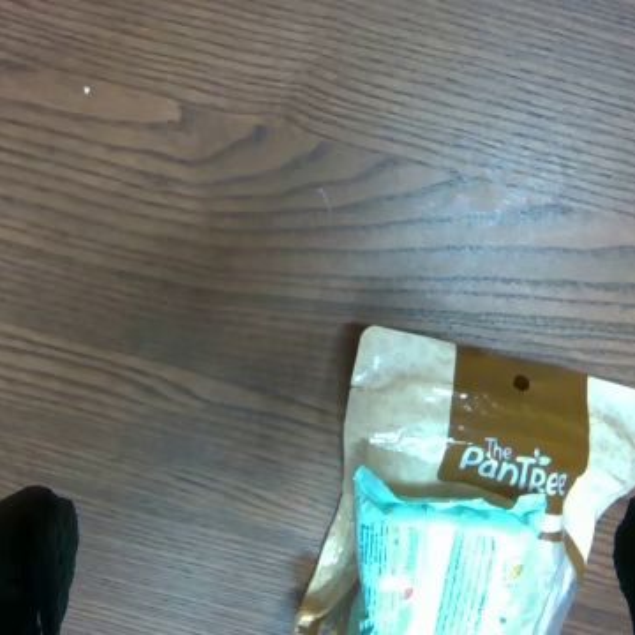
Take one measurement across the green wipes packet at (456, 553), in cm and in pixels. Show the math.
Actual size: about 7.5 cm
Endpoints: (357, 550), (541, 556)
Size in the image = sqrt((541 - 357)^2 + (556 - 550)^2) = 184 px
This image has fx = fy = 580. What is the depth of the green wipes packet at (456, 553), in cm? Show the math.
Depth = focal length * actual size / size in the image = 580 * 7.5 / 184 = 23.6 cm
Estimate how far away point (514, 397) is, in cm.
25.3
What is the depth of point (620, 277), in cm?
27.0
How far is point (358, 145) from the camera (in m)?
0.26
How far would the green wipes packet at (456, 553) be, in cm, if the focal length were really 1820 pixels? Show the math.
Depth = focal length * actual size / size in the image = 1820 * 7.5 / 184 = 74.2 cm
